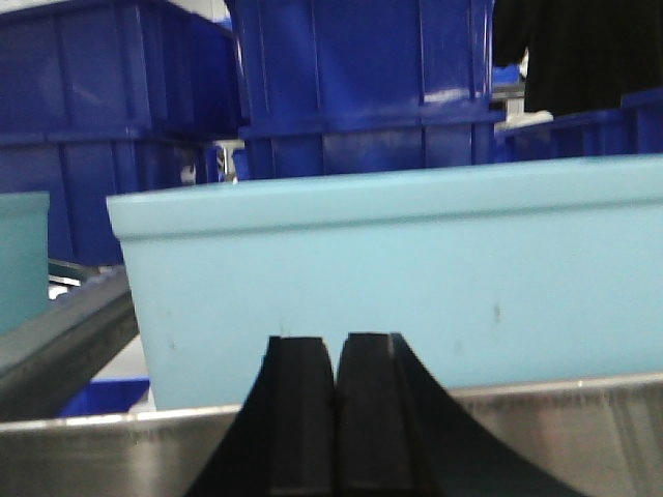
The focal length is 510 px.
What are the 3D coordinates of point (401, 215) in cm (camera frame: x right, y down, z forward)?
(3.3, -0.7, 23.7)

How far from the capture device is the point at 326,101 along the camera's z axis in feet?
2.108

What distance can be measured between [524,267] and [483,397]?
0.063 metres

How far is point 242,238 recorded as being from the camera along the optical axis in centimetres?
24.1

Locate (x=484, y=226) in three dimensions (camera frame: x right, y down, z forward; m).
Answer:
(0.072, -0.002, 0.241)

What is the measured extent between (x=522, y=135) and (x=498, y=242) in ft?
2.135

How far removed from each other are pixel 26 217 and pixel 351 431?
1.394 ft

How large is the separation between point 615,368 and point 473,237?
9.8 cm

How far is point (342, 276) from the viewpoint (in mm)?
245

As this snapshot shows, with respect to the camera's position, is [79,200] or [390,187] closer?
[390,187]

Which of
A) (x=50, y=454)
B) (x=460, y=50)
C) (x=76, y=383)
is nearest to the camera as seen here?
(x=50, y=454)

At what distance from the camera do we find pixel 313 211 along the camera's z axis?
0.235 metres

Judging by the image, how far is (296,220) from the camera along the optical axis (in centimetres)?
23.7

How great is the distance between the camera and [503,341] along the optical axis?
0.825ft

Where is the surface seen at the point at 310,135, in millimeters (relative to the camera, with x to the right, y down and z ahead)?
(-26, -120, 635)

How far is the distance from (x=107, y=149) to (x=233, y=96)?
28.9cm

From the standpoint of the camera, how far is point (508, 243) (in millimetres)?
243

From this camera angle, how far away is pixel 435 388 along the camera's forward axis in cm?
9.2

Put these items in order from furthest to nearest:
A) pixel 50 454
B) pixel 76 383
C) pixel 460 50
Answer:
pixel 460 50
pixel 76 383
pixel 50 454

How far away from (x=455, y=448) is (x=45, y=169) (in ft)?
2.317

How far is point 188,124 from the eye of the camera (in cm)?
71.9

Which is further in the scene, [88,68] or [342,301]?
[88,68]

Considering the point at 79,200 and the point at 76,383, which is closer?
the point at 76,383
